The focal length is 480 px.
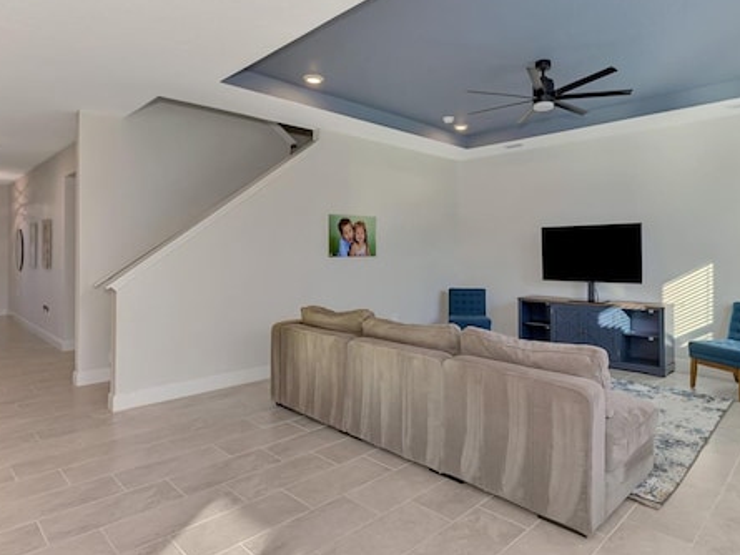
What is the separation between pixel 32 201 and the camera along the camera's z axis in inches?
331

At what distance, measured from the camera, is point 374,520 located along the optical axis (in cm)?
251

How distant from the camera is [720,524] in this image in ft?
7.73

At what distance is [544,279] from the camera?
641 centimetres

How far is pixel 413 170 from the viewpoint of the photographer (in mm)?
6728

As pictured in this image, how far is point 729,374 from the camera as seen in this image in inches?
195

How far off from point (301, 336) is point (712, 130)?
483 centimetres

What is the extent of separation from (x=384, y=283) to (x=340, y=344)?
294cm

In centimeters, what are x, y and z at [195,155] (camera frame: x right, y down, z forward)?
(-211, -151, 598)

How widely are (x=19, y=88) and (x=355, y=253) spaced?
360 cm

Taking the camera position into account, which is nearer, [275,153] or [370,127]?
[370,127]

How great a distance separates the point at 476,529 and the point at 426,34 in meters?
3.24

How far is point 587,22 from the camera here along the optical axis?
3238mm

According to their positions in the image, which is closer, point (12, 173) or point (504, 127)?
point (504, 127)

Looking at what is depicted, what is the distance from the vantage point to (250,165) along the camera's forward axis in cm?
644

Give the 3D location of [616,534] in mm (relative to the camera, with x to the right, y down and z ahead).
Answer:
(1178, 1218, 2310)

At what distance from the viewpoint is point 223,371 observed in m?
5.04

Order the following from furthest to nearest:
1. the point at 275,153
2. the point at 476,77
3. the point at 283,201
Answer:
the point at 275,153 > the point at 283,201 > the point at 476,77

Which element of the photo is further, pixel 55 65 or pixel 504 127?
pixel 504 127

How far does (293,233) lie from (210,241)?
95 cm

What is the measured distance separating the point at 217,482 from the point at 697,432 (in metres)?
3.34

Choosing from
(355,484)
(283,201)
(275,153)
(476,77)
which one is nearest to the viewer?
(355,484)

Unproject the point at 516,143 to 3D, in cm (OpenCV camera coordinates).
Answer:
(197, -180, 627)
